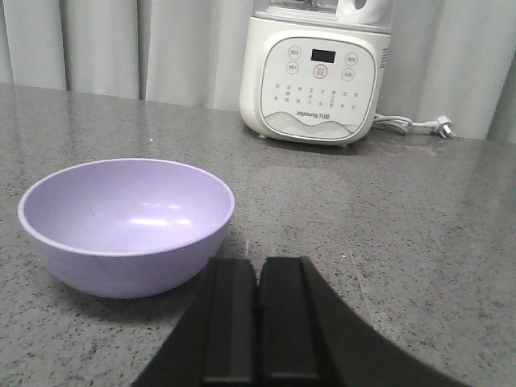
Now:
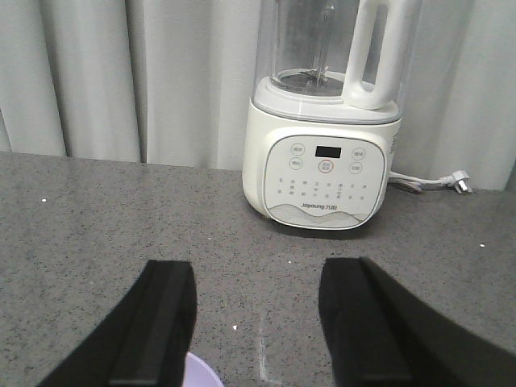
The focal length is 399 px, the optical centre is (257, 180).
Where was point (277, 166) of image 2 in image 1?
[275, 71]
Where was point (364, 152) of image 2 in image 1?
[356, 58]
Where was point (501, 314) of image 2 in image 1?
[485, 203]
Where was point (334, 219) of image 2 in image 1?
[327, 129]
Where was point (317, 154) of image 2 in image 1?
[312, 58]
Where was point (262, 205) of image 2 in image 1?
[258, 115]
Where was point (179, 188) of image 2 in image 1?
[176, 116]
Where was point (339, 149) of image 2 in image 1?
[333, 53]
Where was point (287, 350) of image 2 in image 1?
[282, 208]
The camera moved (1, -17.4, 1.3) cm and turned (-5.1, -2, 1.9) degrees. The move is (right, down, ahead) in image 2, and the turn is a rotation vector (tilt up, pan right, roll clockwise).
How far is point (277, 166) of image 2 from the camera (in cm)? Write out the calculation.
In image 1: (275, 71)
Lens distortion: small
Corrected for the turn = (275, 71) rotated by (5.1, 2, -1.9) degrees = (285, 31)
Parallax in y = 31 - 166 = -135 px
Pixels from centre = 31 - 180 = -149 px
Depth = (focal length * move down - pixels from centre * move ahead) / parallax = (399 * (-17.4) - (-149) * 1.3) / (-135) = (-6942.6 - (-193.7)) / (-135) = -6748.9 / (-135) = 50.0 cm
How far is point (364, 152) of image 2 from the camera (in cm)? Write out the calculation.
In image 1: (356, 58)
Lens distortion: small
Corrected for the turn = (356, 58) rotated by (5.1, 2, -1.9) degrees = (370, 13)
Parallax in y = 13 - 152 = -139 px
Pixels from centre = 13 - 180 = -167 px
Depth = (focal length * move down - pixels from centre * move ahead) / parallax = (399 * (-17.4) - (-167) * 1.3) / (-139) = (-6942.6 - (-217.1)) / (-139) = -6725.5 / (-139) = 48.4 cm
